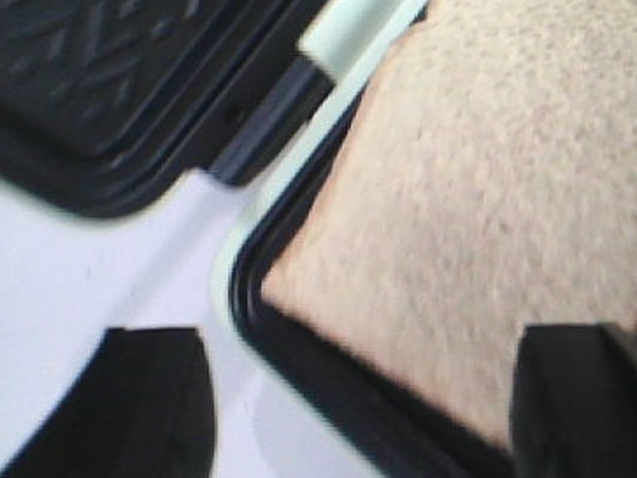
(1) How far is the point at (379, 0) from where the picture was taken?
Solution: That's 11.0 inches.
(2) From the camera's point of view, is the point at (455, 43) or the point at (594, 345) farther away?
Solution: It would be the point at (455, 43).
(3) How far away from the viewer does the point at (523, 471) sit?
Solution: 4.2 inches or so.
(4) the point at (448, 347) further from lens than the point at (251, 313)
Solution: no
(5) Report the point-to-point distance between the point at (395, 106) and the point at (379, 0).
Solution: Around 2.9 inches.
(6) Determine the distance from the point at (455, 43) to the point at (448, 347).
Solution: That's roughly 3.0 inches.
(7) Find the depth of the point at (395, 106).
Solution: Maybe 8.7 inches.
